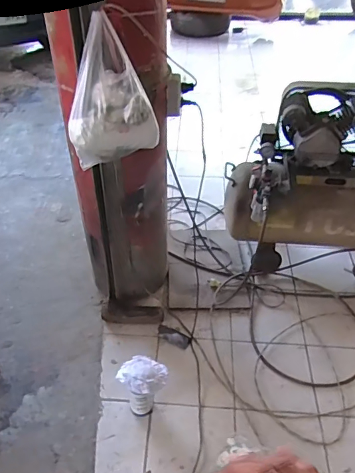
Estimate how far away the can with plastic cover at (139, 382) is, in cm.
150.7
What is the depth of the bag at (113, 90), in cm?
122.8
